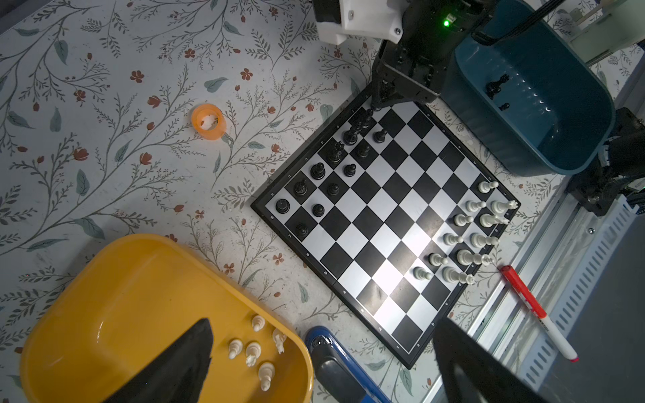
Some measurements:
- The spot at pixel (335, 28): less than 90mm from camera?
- no
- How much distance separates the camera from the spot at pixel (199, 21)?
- around 327mm
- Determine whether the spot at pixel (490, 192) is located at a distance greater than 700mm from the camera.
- no
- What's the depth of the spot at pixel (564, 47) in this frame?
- around 331mm
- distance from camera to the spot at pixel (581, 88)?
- around 346mm
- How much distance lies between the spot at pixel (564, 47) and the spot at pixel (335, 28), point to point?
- around 359mm
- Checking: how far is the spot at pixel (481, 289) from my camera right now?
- around 334mm
